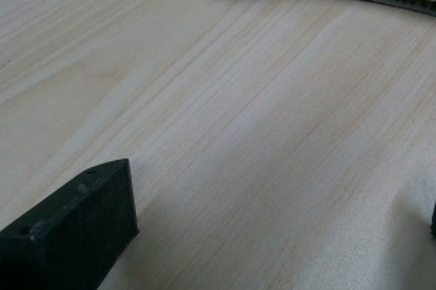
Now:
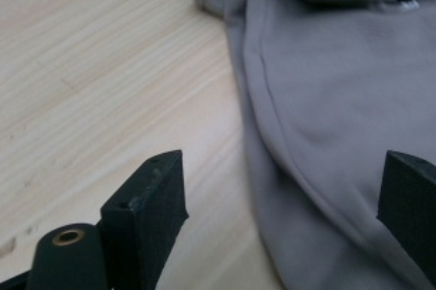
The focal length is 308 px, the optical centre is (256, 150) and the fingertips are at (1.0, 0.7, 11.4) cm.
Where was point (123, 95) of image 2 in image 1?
out of view
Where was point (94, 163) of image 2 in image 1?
[33, 65]
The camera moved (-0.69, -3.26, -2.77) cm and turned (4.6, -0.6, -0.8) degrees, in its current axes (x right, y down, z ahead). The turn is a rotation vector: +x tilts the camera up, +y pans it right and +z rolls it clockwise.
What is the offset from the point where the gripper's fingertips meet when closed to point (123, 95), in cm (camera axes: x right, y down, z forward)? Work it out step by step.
Same point in image 1: out of view, so can't triangulate
Estimated depth ≈ 18.1 cm
Right of the camera = (x − centre x) × depth / focal length = (123 − 256) × 18.1 / 308 = -7.8 cm
Down from the camera = (y − centre y) × depth / focal length = (95 − 150) × 18.1 / 308 = -3.2 cm
Offset = (right, down, depth) − fingertips = (-7.8, -3.2, 18.1) − (1.0, 0.7, 11.4) = (-8.8, -3.9, 6.7) cm
Between the fingers? no
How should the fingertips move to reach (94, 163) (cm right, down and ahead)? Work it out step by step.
Same point in image 1: (33, 65)
Lens distortion: small
Corrected for the turn = (33, 65) rotated by (-4.6, 0.6, 0.8) degrees = (43, 89)
Shift in y = 89 − 163 = -74 px
Pixels from centre = 89 − 150 = -61 px
Depth = (focal length × move down − pixels from centre × move ahead) / shift = (308 × (-3.26) − (-61) × (-2.77)) / (-74) = (-1004.08 − 168.97) / (-74) = -1173.05 / (-74) = 15.9 cm
Right of the camera = (x − centre x) × depth / focal length = (94 − 256) × 15.9 / 308 = -8.4 cm
Down from the camera = (y − centre y) × depth / focal length = (163 − 150) × 15.9 / 308 = 0.7 cm
Offset = (right, down, depth) − fingertips = (-8.4, 0.7, 15.9) − (1.0, 0.7, 11.4) = (-9.4, 0.0, 4.5) cm
Between the fingers? no
